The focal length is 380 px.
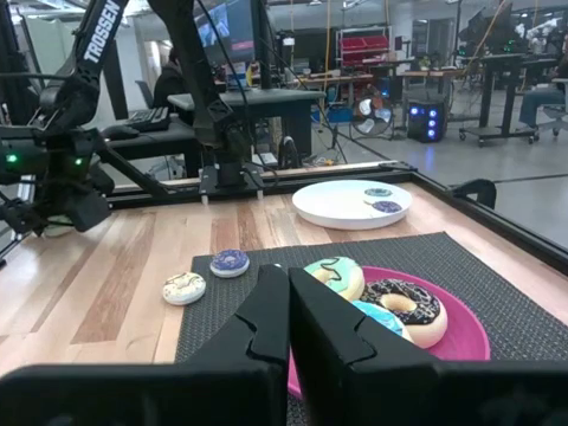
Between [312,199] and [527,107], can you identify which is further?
[527,107]

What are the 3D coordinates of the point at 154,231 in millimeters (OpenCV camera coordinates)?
(-212, 30, 614)

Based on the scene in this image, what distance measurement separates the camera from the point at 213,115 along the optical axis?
26.43 inches

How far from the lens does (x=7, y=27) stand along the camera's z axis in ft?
1.983

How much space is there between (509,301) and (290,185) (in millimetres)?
442

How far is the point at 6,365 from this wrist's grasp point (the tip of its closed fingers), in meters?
0.364

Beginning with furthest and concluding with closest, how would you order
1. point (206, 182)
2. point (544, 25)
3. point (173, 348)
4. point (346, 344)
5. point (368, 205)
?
point (544, 25)
point (206, 182)
point (368, 205)
point (173, 348)
point (346, 344)

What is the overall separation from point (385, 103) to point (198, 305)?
3786mm

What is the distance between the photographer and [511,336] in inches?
14.06

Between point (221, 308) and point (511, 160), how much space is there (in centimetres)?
362.3

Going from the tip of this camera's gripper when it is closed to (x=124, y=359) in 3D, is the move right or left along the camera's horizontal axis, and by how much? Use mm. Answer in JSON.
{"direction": "left", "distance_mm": 147}

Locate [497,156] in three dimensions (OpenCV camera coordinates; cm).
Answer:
(185.7, -49.1, 353.5)

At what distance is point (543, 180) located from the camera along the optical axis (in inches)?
121.60

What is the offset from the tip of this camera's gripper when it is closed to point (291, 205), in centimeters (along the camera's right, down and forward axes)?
(1.1, -3.3, 59.0)

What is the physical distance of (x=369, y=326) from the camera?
7.3 centimetres

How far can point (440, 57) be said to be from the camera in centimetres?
379.6

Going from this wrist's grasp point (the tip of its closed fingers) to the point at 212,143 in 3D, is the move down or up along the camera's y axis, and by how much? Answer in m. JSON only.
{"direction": "up", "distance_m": 0.145}

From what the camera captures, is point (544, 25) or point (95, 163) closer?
point (95, 163)

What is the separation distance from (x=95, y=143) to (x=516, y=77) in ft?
14.228

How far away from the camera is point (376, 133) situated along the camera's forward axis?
3.936 m

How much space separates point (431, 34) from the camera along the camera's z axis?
373.9cm

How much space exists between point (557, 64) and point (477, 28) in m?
0.850

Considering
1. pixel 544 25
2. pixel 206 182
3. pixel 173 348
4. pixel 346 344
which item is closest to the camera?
pixel 346 344

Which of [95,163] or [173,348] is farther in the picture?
[95,163]

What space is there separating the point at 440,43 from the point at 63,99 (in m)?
3.994

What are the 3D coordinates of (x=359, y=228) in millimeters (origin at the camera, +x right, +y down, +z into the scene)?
(110, 24, 587)

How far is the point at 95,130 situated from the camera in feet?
1.755
